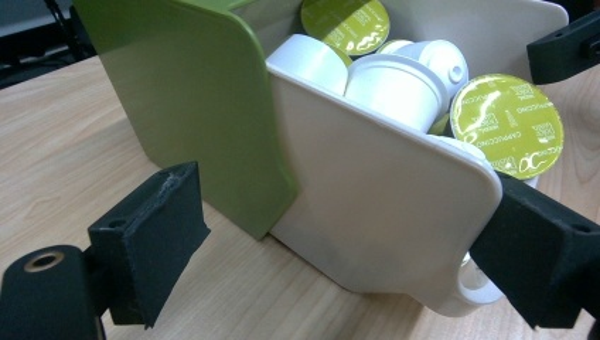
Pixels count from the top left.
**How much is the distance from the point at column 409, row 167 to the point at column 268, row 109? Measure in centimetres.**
5.2 centimetres

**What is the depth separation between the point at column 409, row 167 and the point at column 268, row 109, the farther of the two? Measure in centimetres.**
3.0 centimetres

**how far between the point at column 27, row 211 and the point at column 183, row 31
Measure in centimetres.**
18.1 centimetres

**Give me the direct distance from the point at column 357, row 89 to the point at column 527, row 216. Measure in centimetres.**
10.0 centimetres

